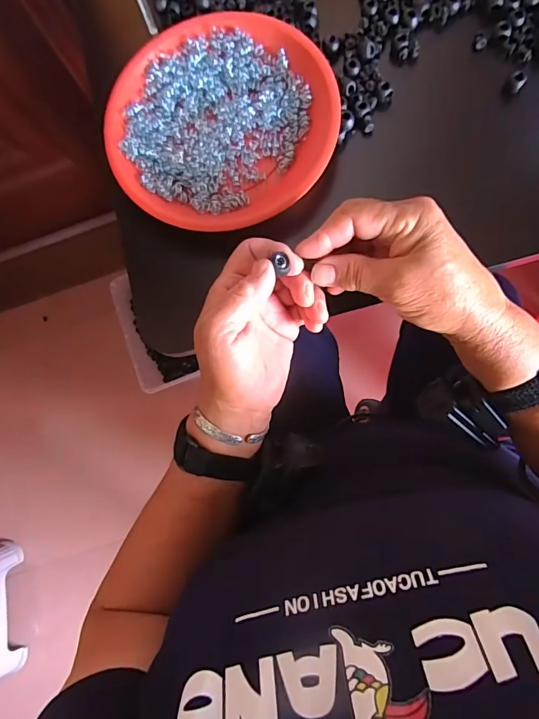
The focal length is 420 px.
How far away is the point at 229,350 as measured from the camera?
0.268 metres

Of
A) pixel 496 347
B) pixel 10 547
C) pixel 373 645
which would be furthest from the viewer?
pixel 10 547

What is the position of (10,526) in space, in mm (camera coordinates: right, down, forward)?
(-771, 497, 1258)

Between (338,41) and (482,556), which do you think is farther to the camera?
(338,41)

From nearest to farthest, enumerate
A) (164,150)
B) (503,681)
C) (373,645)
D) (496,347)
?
(503,681)
(373,645)
(496,347)
(164,150)

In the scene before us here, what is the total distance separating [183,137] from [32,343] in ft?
3.465

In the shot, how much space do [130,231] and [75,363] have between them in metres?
1.060

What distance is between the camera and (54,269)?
4.675 feet

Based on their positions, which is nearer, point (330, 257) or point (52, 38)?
point (330, 257)

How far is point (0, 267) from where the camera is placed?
130.4cm

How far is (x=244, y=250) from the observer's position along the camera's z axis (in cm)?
28.8

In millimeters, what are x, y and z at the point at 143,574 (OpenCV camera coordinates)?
(-93, 160, 309)

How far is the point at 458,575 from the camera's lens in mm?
196

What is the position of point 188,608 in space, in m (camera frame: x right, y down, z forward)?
(-0.046, 0.143, 0.238)

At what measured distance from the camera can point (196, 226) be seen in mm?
355

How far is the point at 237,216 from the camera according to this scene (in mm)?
357

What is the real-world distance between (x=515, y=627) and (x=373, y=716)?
0.070 metres

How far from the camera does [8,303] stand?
1368 mm

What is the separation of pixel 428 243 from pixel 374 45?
23.8 cm

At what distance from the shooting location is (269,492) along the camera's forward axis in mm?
295

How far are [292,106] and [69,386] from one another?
1.170m

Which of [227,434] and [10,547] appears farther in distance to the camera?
[10,547]

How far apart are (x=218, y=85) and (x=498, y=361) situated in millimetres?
332
